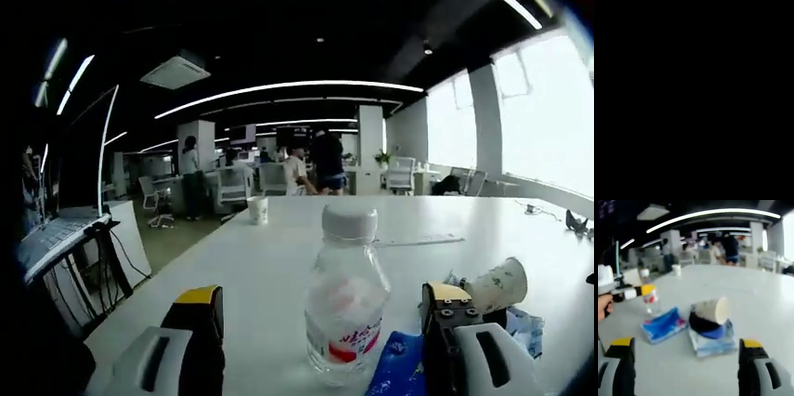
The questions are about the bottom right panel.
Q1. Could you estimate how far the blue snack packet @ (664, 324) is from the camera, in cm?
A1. I'd estimate 27.7 cm.

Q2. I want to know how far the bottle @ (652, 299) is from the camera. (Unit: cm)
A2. I'd say 29.2 cm.

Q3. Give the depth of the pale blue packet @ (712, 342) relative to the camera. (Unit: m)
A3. That's 0.227 m.

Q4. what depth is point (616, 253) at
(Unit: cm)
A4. 41.7 cm.

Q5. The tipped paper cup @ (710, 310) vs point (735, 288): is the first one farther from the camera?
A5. No

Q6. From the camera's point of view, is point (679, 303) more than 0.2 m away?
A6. Yes

